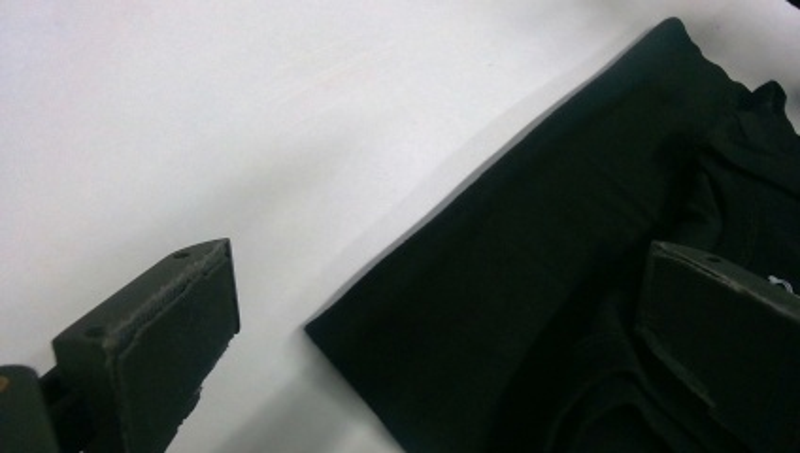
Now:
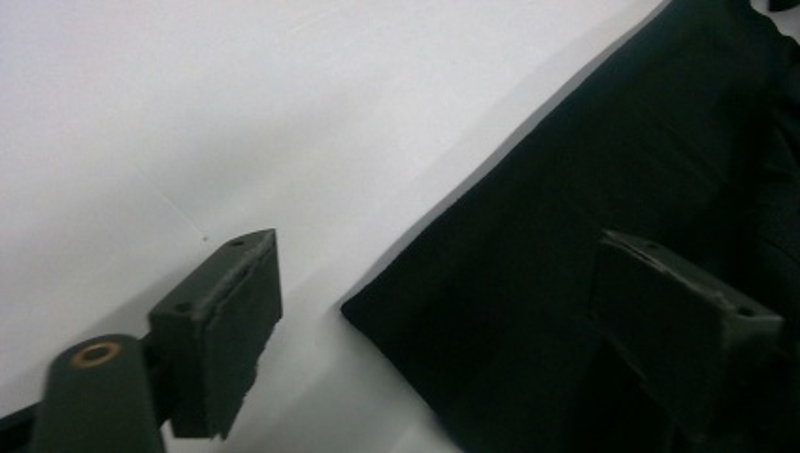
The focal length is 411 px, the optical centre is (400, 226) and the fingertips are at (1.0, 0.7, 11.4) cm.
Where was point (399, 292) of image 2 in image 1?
[353, 317]
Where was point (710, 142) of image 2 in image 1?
[646, 185]
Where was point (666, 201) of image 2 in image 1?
[598, 238]
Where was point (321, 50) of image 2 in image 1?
[298, 116]
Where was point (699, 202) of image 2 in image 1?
[628, 239]
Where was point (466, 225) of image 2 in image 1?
[412, 262]
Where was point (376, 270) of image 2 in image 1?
[335, 298]
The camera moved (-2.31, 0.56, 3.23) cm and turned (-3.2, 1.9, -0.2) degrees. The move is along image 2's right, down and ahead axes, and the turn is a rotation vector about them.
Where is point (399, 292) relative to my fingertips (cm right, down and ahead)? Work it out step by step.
Same point in image 1: (353, 317)
Lens distortion: small
Corrected for the turn = (353, 317) rotated by (3.2, -1.9, 0.2) degrees = (339, 293)
Parallax in x = 339 - 399 = -60 px
Pixels from centre = 339 - 400 = -61 px
Depth = (focal length * move right - pixels from centre * move ahead) / parallax = (411 * (-2.31) - (-61) * 3.23) / (-60) = (-949.41 - (-197.03)) / (-60) = -752.38 / (-60) = 12.5 cm
Right of the camera = (x - centre x) * depth / focal length = (399 - 400) * 12.5 / 411 = 0.0 cm
Down from the camera = (y - centre y) * depth / focal length = (292 - 226) * 12.5 / 411 = 2.0 cm
Offset = (right, down, depth) - fingertips = (0.0, 2.0, 12.5) - (1.0, 0.7, 11.4) = (-1.0, 1.3, 1.1) cm
Is that point where the fingertips would close? maybe
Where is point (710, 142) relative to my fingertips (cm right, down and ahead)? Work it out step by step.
Same point in image 1: (646, 185)
Lens distortion: small
Corrected for the turn = (646, 185) rotated by (3.2, -1.9, 0.2) degrees = (630, 163)
Parallax in x = 630 - 710 = -80 px
Pixels from centre = 630 - 400 = 230 px
Depth = (focal length * move right - pixels from centre * move ahead) / parallax = (411 * (-2.31) - 230 * 3.23) / (-80) = (-949.41 - 742.9) / (-80) = -1692.31 / (-80) = 21.2 cm
Right of the camera ~ 16.2 cm
Down from the camera ~ -4.4 cm
Offset = (right, down, depth) - fingertips = (16.2, -4.4, 21.2) - (1.0, 0.7, 11.4) = (15.2, -5.1, 9.8) cm
Is that point where the fingertips would close? no
